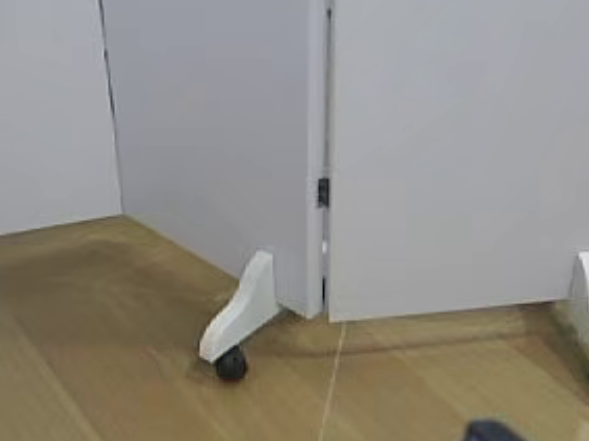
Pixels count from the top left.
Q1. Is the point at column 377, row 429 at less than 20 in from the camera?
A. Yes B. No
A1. B

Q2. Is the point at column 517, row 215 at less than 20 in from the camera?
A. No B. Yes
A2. A

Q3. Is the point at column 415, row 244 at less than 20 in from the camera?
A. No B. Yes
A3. A

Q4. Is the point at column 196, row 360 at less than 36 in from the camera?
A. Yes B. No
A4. B

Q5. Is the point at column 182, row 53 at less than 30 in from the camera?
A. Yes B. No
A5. B

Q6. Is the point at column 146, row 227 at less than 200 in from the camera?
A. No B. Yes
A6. B

